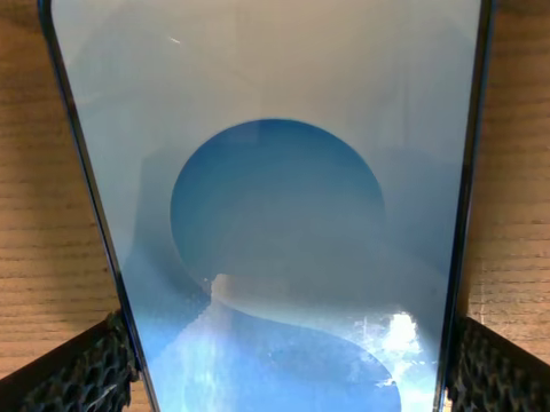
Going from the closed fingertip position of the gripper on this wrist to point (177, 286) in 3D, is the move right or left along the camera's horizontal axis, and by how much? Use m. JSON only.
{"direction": "left", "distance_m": 0.026}

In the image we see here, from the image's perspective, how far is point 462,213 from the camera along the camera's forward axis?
7.7 cm

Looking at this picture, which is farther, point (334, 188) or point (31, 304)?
point (31, 304)

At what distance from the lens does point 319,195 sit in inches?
2.97

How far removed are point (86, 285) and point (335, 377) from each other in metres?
0.066

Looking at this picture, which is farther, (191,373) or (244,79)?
(191,373)

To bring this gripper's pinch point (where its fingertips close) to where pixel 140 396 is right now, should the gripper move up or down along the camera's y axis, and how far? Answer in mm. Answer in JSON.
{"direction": "down", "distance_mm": 20}

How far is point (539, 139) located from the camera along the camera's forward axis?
7.2cm

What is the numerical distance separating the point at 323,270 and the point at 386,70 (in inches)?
1.68

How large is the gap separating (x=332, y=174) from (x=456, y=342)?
54 millimetres

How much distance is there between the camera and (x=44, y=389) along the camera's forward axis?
6.6 centimetres

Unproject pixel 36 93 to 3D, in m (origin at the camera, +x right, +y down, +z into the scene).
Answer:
(-0.048, -0.023, 0.076)

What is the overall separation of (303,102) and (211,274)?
0.042 m

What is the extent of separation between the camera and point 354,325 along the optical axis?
8.7 centimetres

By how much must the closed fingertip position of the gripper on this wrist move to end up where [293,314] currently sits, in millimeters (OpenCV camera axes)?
(1, -9, -9)

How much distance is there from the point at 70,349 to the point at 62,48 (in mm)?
58

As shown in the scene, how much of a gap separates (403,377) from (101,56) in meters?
0.098

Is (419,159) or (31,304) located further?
(31,304)

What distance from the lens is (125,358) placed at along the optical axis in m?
0.096

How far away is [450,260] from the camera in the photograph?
0.265 ft

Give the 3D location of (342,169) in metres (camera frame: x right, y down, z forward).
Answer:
(0.013, -0.007, 0.073)

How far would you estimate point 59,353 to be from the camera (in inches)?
2.90

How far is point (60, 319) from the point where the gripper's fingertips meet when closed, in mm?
60

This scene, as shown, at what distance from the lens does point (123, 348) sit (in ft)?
0.311

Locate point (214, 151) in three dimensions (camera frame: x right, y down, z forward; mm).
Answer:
(-12, -11, 74)
